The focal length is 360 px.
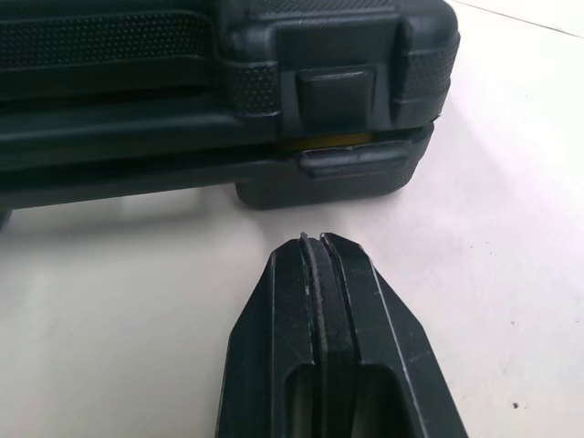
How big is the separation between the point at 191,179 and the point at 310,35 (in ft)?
0.15

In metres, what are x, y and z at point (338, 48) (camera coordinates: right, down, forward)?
(0.010, -0.038, 0.078)

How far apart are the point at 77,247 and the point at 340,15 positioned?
10.2 centimetres

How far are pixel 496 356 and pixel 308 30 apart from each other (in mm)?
94

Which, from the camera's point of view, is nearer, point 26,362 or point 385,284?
point 385,284

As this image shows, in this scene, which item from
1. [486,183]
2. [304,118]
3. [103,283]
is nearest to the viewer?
[304,118]

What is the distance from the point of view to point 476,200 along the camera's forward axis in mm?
128

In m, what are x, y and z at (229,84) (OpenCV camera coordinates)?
(-0.014, -0.030, 0.078)

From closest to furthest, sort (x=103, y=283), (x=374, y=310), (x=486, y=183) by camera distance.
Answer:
(x=374, y=310)
(x=103, y=283)
(x=486, y=183)

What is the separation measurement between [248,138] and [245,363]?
5.2 cm

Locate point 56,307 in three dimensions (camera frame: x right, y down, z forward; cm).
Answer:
(-6.9, 2.5, 10.3)

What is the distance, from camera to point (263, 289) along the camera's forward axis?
0.07m

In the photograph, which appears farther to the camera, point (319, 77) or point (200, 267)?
point (200, 267)

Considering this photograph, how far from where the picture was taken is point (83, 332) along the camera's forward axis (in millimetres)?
99

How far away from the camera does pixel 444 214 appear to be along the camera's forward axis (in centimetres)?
12.3

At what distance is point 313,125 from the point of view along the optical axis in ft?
0.28

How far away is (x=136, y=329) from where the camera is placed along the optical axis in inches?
3.89

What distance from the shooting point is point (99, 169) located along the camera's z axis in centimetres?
9.1

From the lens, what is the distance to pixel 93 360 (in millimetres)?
94

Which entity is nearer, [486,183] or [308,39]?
[308,39]

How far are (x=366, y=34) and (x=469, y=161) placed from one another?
3.39 inches

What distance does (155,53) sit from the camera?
0.08m

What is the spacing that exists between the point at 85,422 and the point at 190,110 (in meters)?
0.08
